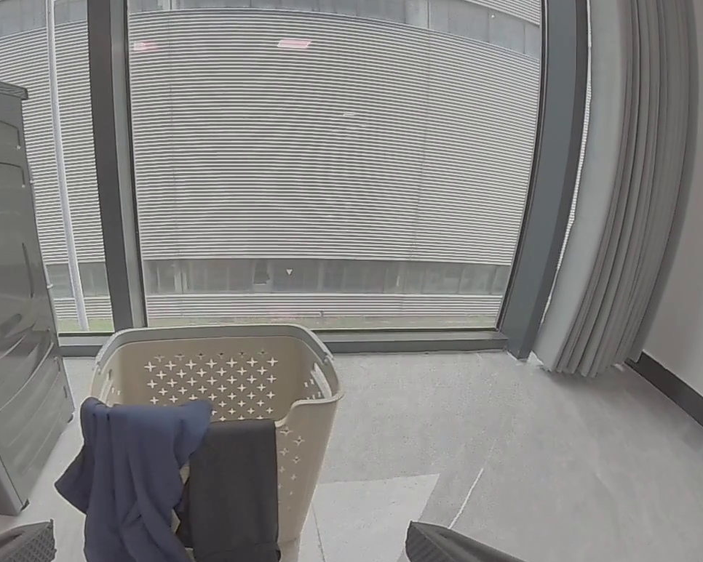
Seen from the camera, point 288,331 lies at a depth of 71.1 centimetres.
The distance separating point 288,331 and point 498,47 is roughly 128.9 centimetres.
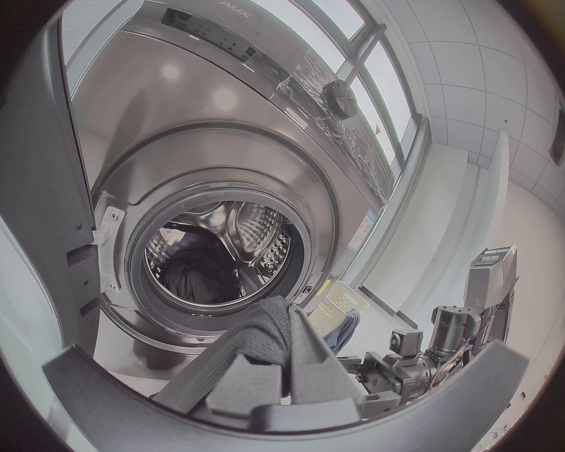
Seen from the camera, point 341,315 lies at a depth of 56.7 centimetres.
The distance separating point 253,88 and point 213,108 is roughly 5.0 centimetres.
